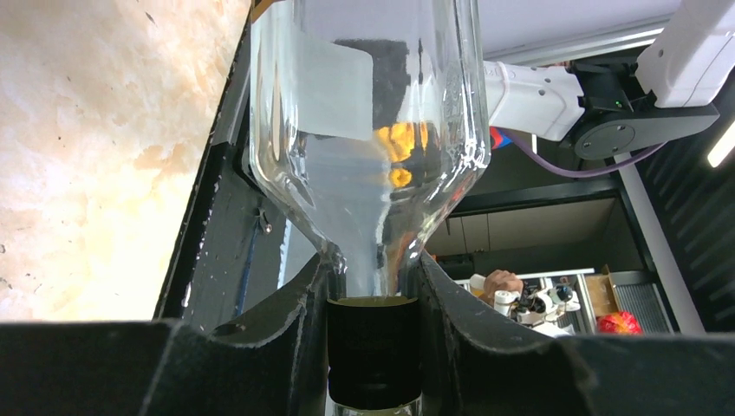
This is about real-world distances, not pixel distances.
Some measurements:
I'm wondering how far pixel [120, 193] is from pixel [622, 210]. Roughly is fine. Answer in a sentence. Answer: Pixel [120, 193] lies at a distance from pixel [622, 210] of about 484 centimetres.
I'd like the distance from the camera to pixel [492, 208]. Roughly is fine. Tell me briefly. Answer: The distance from the camera to pixel [492, 208] is 428 centimetres.
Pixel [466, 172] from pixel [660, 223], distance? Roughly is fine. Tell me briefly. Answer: distance from pixel [466, 172] to pixel [660, 223] is roughly 487 centimetres
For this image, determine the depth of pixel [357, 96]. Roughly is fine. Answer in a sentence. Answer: From where the picture was taken, pixel [357, 96] is about 9 centimetres away.
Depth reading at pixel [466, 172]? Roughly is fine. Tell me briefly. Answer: In camera coordinates, pixel [466, 172] has a depth of 10 centimetres.
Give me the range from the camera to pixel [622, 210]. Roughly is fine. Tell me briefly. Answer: Pixel [622, 210] sits 410 centimetres from the camera.
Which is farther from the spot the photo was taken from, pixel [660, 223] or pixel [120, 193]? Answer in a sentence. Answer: From the camera's viewpoint, the farther of pixel [660, 223] and pixel [120, 193] is pixel [660, 223].
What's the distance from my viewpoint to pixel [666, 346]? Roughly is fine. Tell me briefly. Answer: Pixel [666, 346] appears at a camera distance of 3 centimetres.
